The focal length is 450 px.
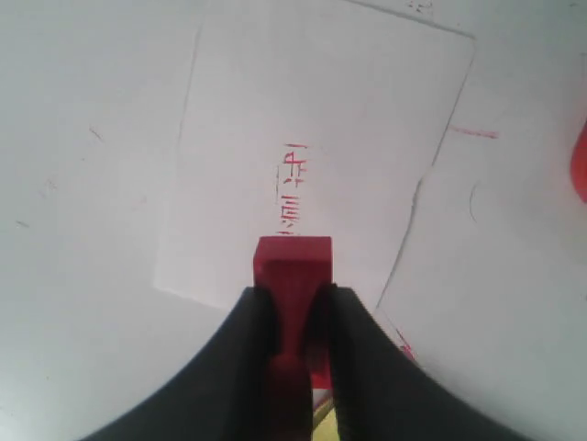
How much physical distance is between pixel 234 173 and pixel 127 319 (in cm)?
9.5

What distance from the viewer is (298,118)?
191 mm

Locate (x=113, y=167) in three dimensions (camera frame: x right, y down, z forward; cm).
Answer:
(-8.1, -1.5, 20.5)

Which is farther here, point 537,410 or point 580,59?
point 537,410

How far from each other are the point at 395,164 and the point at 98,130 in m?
0.13

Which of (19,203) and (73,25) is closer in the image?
(73,25)

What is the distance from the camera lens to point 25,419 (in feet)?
0.81

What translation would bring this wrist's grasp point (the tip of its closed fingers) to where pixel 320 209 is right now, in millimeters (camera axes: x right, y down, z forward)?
(11, -28, 80)

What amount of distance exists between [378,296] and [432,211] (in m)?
0.05

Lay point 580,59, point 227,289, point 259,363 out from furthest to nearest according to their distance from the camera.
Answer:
point 227,289 > point 580,59 > point 259,363

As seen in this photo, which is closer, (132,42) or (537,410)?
(132,42)

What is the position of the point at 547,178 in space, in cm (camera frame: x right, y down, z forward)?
(10.5, -0.9, 18.9)

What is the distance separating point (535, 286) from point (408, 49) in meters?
0.12

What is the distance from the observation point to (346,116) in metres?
0.19

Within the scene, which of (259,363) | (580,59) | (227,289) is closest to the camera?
(259,363)

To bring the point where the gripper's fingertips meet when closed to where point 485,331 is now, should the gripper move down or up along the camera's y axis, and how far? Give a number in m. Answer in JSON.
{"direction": "down", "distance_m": 0.028}

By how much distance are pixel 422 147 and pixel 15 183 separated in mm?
187

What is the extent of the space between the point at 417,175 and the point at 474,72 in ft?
0.15

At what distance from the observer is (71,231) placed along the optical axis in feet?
0.71

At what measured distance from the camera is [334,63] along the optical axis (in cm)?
18.4

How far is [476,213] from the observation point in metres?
0.19

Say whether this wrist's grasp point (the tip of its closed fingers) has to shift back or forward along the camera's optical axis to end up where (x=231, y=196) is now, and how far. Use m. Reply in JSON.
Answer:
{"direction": "forward", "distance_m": 0.083}

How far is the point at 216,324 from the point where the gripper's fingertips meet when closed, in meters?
0.11

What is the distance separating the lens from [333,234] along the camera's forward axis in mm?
202

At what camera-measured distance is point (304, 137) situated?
0.19 meters

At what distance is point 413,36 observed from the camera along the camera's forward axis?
0.18 meters

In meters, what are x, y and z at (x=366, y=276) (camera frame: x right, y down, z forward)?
(0.034, 0.035, 0.206)
